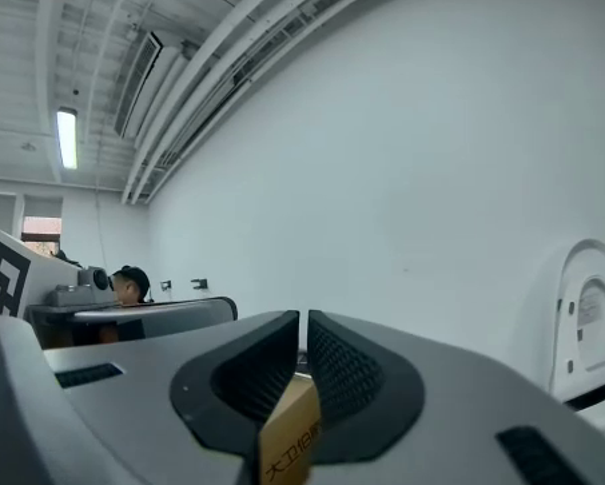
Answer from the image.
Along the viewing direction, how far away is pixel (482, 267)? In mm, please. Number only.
609

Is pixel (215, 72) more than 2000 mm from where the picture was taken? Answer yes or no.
No

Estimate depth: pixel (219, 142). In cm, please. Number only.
159.5

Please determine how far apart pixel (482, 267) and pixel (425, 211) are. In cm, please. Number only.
31.2

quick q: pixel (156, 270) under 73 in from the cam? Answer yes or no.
No

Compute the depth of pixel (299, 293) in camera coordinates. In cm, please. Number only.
114.2

